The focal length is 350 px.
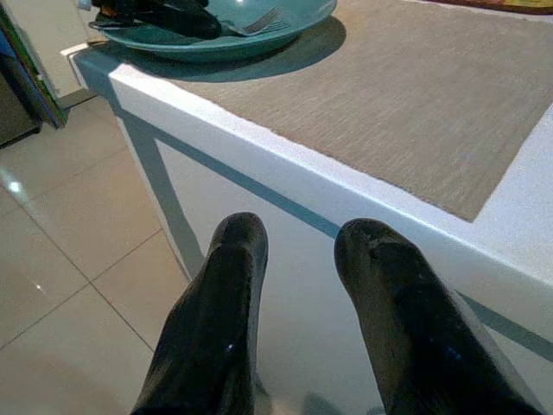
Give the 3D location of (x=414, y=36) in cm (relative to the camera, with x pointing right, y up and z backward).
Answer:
(12.8, 15.6, -32.3)

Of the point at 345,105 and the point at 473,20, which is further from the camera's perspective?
the point at 473,20

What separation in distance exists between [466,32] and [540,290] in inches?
10.94

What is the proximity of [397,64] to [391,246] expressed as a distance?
248 mm

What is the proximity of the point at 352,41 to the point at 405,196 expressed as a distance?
0.685 feet

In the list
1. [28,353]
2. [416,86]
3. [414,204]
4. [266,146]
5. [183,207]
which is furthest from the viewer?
[28,353]

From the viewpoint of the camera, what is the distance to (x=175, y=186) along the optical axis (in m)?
0.403

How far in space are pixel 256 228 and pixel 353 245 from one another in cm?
2.7

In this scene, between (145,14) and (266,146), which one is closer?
(266,146)

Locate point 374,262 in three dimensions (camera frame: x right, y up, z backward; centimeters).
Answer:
(2.2, -1.3, -7.8)

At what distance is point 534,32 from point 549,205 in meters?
0.239

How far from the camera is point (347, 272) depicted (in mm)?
98

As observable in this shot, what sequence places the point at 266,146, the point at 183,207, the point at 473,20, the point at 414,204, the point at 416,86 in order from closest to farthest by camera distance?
the point at 414,204 → the point at 266,146 → the point at 416,86 → the point at 473,20 → the point at 183,207

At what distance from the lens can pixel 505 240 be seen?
153 mm

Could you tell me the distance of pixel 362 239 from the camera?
3.51 inches

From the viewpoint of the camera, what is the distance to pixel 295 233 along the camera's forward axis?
273 mm

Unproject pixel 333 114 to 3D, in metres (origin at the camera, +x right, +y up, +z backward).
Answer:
(0.038, 0.060, -0.232)

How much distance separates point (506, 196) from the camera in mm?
172

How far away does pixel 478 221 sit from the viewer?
161 millimetres

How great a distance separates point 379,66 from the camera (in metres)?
0.282

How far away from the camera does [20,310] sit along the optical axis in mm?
938

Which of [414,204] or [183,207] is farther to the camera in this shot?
[183,207]

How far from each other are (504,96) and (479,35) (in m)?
0.118
